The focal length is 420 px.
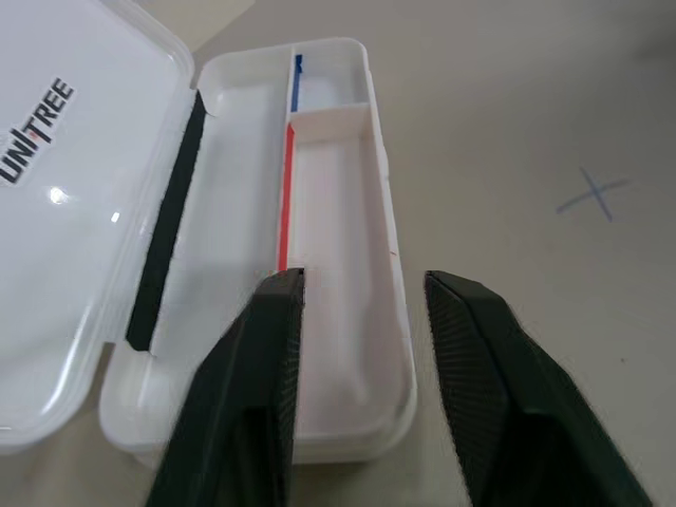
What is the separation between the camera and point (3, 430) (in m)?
0.106

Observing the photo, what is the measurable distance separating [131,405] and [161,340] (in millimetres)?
25

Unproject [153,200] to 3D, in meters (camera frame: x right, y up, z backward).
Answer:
(-0.073, 0.022, -0.165)

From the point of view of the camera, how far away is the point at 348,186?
0.617 feet

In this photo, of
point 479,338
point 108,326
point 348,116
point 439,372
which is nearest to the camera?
point 479,338

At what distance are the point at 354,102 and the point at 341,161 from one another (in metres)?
0.039

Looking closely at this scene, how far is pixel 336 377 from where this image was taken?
0.136m

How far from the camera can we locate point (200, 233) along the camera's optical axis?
184 mm

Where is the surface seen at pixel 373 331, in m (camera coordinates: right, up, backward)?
(0.012, -0.026, -0.144)

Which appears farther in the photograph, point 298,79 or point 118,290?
point 298,79

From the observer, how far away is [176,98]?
0.630 ft

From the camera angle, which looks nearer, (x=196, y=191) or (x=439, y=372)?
(x=439, y=372)

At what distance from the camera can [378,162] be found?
17.7 centimetres

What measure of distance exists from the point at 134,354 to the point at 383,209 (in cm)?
10.4

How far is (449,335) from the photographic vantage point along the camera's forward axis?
84 millimetres

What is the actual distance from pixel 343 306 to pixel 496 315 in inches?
3.33

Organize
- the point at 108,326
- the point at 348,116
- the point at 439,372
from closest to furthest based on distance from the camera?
the point at 439,372 → the point at 108,326 → the point at 348,116

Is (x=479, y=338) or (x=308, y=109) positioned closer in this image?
(x=479, y=338)

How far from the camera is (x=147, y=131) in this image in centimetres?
17.3

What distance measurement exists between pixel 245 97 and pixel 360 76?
0.067 m

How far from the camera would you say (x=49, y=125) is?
139mm

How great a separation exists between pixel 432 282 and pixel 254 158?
5.40 inches

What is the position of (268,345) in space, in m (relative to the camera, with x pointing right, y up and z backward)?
(-0.011, -0.015, -0.068)
